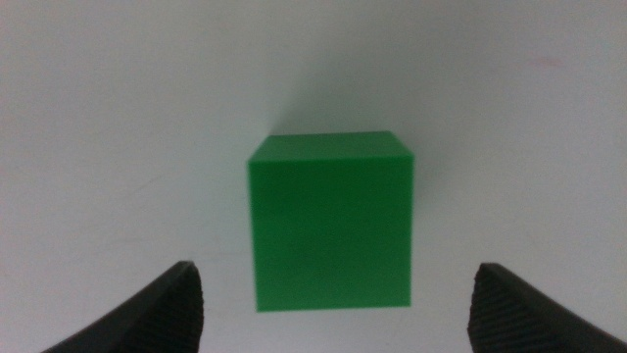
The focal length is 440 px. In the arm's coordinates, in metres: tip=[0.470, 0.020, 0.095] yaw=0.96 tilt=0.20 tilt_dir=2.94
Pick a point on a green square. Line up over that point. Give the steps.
Green square: at (329, 179)
Where the gripper would land: (340, 260)
Gap right in the picture ≈ -0.004 m
Gap up in the picture ≈ 0.027 m
Picture right, in the arm's axes = (cos(yaw), sin(yaw)) = (cos(0.96), sin(0.96)) = (0.574, 0.819)
Picture up, in the arm's axes = (-sin(yaw), cos(yaw)) = (-0.819, 0.574)
Move = gap right · picture right + gap up · picture up = -0.004 · (0.574, 0.819) + 0.027 · (-0.819, 0.574) = (-0.024, 0.012) m
New position = tip + move = (0.470, 0.020) + (-0.024, 0.012) = (0.446, 0.032) m
Distance to move = √((-0.024)² + 0.012²) = 0.027 m
Lined up before moving (within 0.02 m)? 0.027 ≥ 0.02, so no
